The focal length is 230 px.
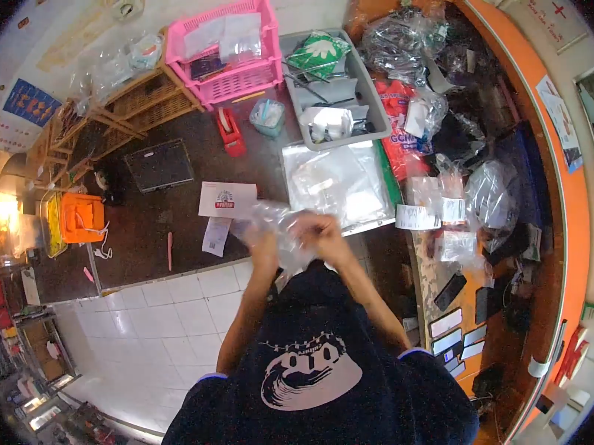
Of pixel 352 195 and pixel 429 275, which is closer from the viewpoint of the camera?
pixel 352 195

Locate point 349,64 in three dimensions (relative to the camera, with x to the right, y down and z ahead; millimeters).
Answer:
(202, -606, 701)

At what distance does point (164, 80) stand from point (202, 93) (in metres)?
0.174

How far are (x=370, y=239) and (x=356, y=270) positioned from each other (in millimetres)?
1133

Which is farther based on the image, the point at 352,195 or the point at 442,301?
the point at 442,301

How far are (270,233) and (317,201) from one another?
347 mm

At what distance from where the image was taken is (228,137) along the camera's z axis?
66.8 centimetres

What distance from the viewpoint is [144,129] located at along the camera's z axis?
0.697 meters

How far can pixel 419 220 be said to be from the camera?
2.188 ft

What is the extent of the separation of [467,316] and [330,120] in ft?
3.221

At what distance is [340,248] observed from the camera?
406 mm

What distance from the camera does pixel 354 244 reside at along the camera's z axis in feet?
4.846

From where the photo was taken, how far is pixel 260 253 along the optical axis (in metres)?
0.424

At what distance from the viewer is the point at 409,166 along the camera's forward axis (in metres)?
0.650

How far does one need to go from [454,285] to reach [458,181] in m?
0.418

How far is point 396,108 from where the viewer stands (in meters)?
0.698

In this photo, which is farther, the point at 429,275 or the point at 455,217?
the point at 429,275

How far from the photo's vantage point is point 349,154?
702mm

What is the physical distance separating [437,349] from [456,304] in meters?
0.215

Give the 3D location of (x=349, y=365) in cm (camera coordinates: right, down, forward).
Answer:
(6.5, 17.8, 23.8)

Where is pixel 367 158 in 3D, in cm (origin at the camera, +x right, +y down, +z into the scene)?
(23.2, -21.1, 70.9)
